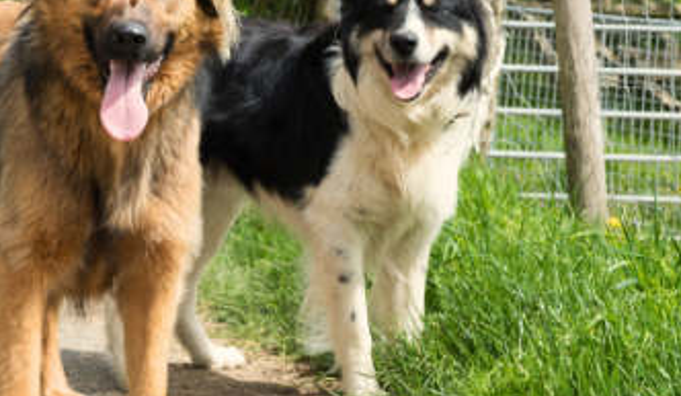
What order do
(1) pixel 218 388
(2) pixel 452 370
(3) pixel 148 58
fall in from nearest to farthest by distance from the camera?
(3) pixel 148 58, (2) pixel 452 370, (1) pixel 218 388

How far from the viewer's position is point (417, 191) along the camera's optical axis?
4.12 meters

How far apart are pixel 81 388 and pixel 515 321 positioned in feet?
6.26

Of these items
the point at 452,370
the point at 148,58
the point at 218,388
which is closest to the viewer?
the point at 148,58

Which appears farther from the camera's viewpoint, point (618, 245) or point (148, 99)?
point (618, 245)

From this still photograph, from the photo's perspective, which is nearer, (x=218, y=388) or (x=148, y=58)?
(x=148, y=58)

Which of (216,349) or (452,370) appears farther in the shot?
(216,349)

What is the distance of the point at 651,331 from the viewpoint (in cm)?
323

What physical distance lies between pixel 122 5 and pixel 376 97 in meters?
1.28

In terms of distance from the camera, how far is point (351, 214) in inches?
164

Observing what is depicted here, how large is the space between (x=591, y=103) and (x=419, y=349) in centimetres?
148

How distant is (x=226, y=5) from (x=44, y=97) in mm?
660

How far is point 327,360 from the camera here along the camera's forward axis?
4720mm

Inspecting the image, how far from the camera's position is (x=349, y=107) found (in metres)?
4.17

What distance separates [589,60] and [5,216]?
107 inches

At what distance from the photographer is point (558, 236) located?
4.22 metres

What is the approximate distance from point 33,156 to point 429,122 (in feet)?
5.20

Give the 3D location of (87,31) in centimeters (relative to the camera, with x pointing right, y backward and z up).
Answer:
(-78, -318, 51)

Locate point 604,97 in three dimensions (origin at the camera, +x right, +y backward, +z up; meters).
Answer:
(1.91, -7.63, 0.73)

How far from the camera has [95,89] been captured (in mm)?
3249

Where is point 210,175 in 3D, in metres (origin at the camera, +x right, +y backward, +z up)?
(-0.59, -4.72, 0.10)

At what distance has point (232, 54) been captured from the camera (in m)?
4.76

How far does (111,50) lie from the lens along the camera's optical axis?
3080mm
